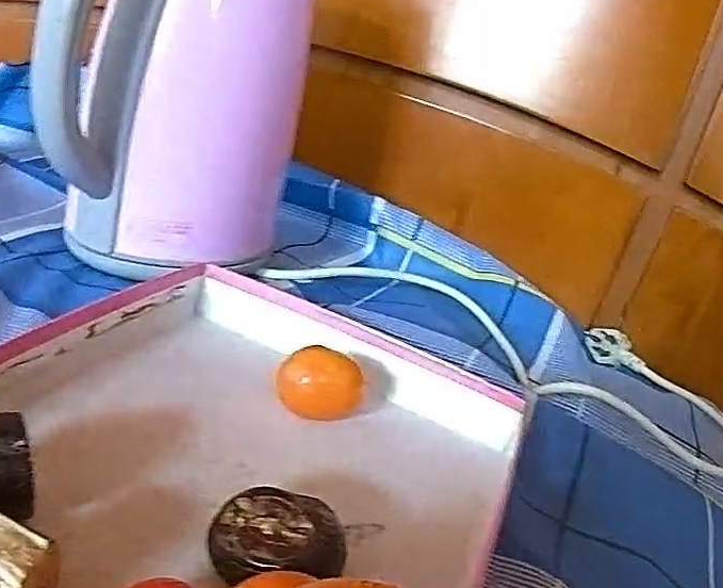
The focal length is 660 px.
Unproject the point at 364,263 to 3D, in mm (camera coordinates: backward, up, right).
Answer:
(-537, 25, 3)

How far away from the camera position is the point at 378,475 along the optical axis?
266 mm

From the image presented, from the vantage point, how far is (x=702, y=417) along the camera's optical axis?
17.67 inches

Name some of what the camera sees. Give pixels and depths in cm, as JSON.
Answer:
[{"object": "dark round fruit", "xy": [276, 535], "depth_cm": 18.3}, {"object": "pink-rimmed tray", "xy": [500, 488], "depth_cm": 23.4}, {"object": "pink kettle", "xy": [181, 81], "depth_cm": 34.7}]

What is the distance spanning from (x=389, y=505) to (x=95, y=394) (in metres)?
0.13

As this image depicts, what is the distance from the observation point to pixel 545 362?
1.502 ft

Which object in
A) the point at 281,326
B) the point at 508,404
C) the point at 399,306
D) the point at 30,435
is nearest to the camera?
the point at 30,435

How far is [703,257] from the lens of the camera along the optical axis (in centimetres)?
49.6

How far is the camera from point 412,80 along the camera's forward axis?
540mm

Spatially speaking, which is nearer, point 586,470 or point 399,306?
point 586,470

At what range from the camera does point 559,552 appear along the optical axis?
0.27 meters

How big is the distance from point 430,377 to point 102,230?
0.21 m

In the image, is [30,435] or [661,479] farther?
[661,479]

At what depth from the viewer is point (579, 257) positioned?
0.53 meters

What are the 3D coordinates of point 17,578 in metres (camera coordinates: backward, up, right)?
(-0.131, -0.064, -0.084)

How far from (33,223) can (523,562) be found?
38.9cm

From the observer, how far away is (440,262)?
54.3cm

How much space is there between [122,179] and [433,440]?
0.744 feet
